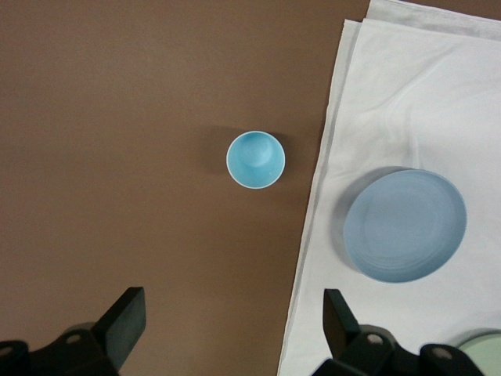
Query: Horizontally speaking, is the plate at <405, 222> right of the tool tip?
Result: yep
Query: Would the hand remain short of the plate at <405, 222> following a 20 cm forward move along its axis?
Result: yep
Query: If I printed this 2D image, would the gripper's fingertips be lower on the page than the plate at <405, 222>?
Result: yep
